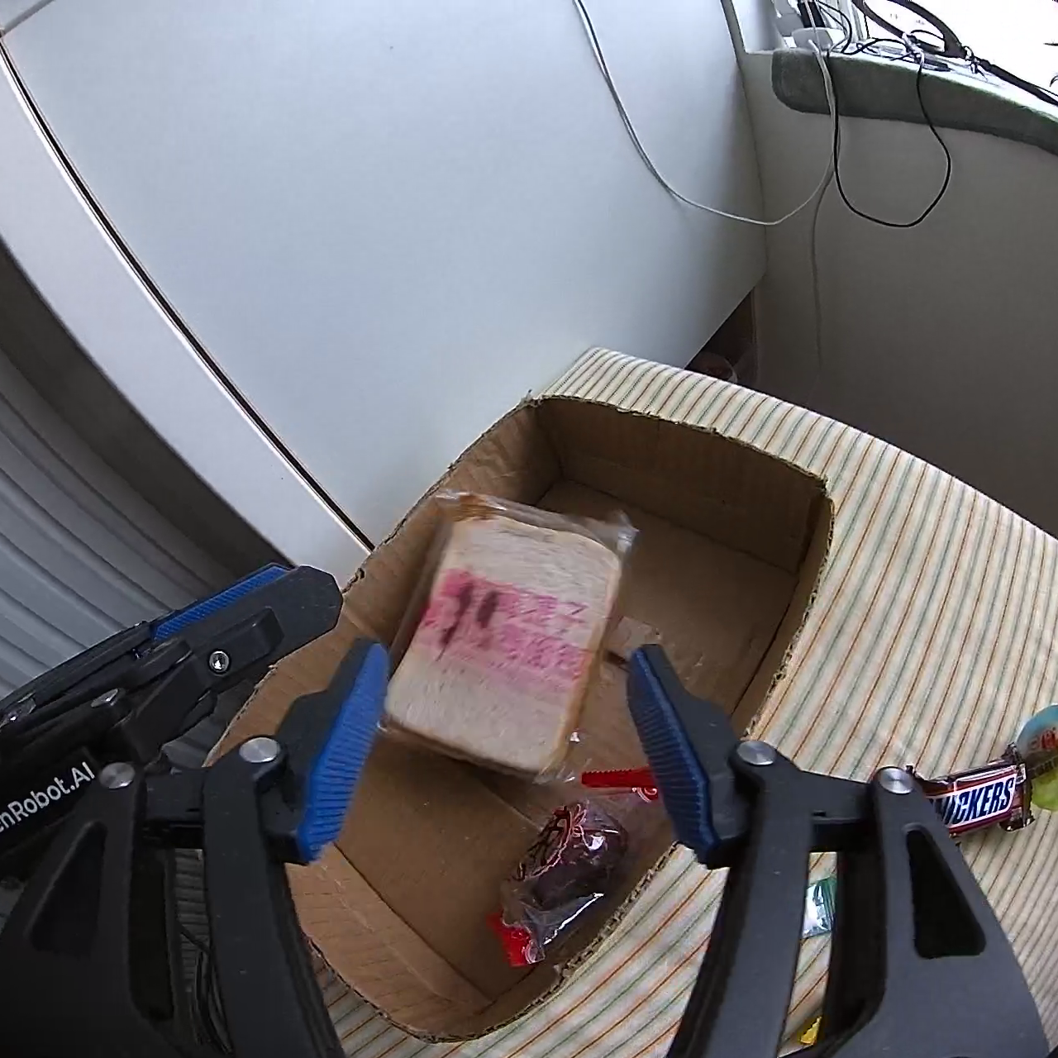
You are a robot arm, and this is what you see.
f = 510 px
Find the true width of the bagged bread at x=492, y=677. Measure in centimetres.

7.3 centimetres

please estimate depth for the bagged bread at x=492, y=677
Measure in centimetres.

19.4 centimetres

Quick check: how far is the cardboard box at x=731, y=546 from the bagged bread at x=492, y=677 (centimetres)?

13.3 centimetres

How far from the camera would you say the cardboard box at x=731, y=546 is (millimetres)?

234 millimetres

